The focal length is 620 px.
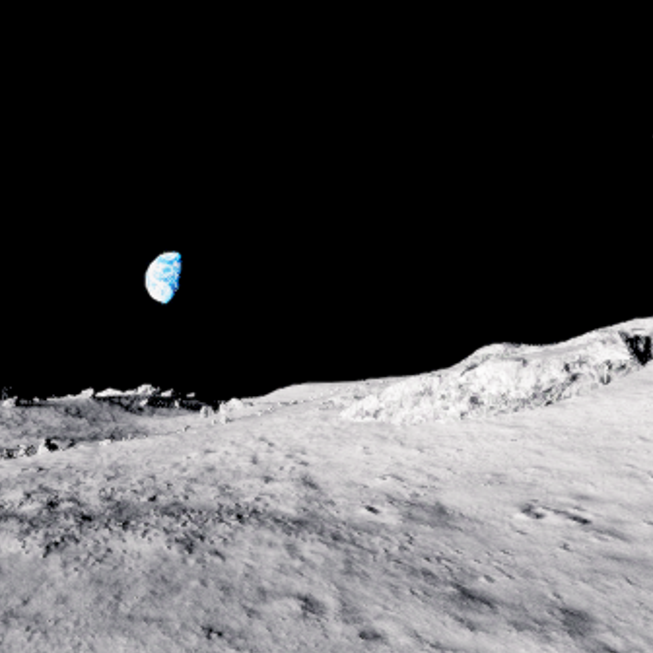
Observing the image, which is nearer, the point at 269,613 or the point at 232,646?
the point at 232,646

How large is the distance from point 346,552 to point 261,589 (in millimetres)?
2803

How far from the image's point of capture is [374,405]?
3397cm

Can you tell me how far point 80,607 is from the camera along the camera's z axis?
11.8 metres

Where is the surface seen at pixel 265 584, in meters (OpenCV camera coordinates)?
(-1.40, 5.78, 13.34)

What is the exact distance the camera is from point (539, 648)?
34.7ft

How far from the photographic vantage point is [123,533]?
17168mm

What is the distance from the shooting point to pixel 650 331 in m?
38.1

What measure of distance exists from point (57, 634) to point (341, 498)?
1100 cm

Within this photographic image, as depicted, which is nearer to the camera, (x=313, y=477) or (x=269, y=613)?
(x=269, y=613)

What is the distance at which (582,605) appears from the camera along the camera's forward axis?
39.7ft

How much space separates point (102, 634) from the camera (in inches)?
420

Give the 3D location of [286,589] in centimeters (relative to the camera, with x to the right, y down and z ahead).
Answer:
(-90, 575, 1300)

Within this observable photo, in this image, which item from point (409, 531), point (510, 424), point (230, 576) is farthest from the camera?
point (510, 424)

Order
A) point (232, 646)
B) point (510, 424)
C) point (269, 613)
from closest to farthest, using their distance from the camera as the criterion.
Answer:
point (232, 646) < point (269, 613) < point (510, 424)

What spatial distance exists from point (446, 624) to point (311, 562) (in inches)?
160

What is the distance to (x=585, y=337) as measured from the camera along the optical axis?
4165 cm

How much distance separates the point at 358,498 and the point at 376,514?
6.17 feet

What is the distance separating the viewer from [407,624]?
11.3m

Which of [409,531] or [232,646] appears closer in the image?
[232,646]

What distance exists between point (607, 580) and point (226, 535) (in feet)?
30.7

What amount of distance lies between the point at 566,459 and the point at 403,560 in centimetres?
988

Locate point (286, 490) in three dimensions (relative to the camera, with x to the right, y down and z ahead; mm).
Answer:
(-1506, 6015, 21890)
